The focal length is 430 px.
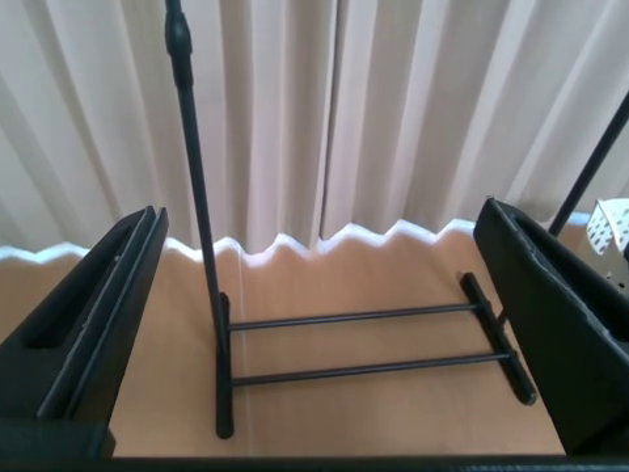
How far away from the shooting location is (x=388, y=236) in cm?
148.1

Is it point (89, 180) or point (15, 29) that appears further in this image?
point (89, 180)

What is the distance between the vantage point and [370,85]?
1.094 metres

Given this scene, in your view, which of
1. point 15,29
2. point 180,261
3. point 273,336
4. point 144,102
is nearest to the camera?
point 15,29

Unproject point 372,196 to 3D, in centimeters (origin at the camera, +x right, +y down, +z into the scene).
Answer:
(17.7, -12.4, 133.6)

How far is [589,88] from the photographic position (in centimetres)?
121.1

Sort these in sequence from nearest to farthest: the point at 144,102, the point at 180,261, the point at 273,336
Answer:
the point at 144,102 < the point at 273,336 < the point at 180,261

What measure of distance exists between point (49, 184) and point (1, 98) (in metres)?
0.259

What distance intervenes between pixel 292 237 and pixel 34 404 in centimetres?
128.1

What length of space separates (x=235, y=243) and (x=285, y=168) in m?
0.325

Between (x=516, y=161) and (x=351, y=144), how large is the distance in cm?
53.7

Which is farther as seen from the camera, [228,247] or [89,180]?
[228,247]

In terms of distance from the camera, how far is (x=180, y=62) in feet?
1.859

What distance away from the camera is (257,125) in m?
1.071

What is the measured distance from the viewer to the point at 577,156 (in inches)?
53.59

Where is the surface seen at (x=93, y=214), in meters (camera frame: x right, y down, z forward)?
(-0.653, -0.065, 1.221)

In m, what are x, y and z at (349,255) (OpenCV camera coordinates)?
(0.110, 0.061, 1.417)

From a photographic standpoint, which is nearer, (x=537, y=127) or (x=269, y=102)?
(x=269, y=102)

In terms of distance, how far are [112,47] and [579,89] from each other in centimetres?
121.7

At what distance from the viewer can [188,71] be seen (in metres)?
0.582

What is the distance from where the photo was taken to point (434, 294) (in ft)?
4.328

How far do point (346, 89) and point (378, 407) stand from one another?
77.5 cm

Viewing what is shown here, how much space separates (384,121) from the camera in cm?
116.0
